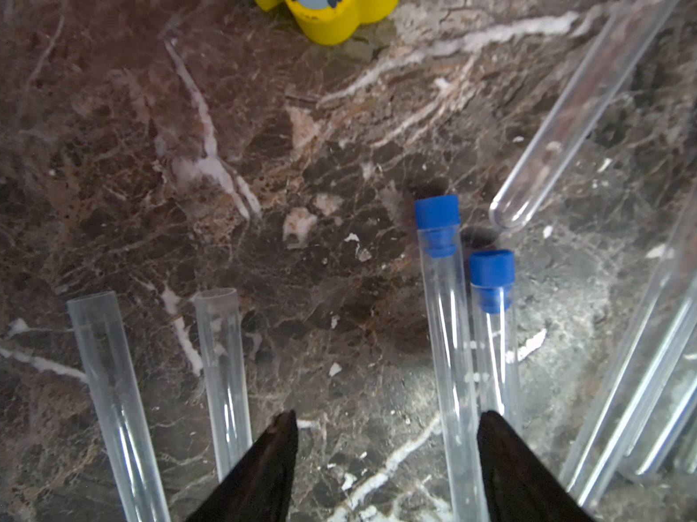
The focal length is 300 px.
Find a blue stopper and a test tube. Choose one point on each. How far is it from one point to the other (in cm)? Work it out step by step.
Blue stopper: at (491, 263), depth ≈ 10.3 cm
Test tube: at (438, 214), depth ≈ 10.2 cm
Offset in the image plane ≈ 2.4 cm
Depth offset = 10.3 − 10.2 = 0.1 cm
Straight-line distance = √(offset in the image plane² + depth offset²) = √(2.4² + 0.1²) = 2.4 cm
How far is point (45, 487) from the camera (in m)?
0.152
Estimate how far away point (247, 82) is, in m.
0.115
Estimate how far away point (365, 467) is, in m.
0.133
